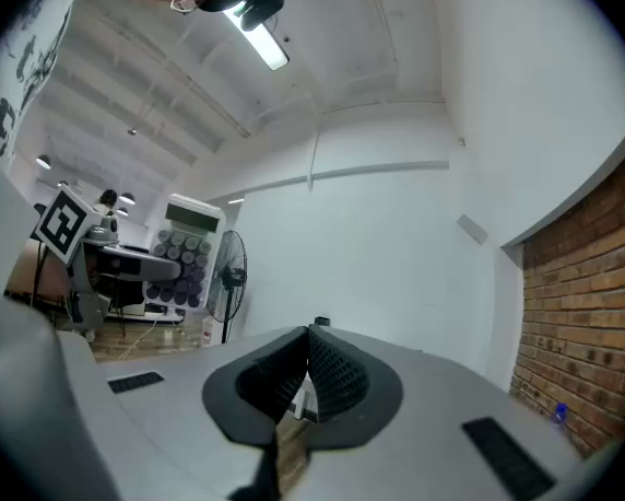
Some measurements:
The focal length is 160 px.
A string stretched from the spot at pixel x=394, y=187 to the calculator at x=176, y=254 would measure 4.9 feet.
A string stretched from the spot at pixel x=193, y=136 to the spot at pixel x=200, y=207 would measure 13.8 feet.
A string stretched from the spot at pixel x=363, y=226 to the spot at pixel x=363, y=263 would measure 1.0 feet.
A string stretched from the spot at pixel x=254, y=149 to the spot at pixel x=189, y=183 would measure 8.7 feet.
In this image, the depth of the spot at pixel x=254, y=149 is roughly 7.8 feet.
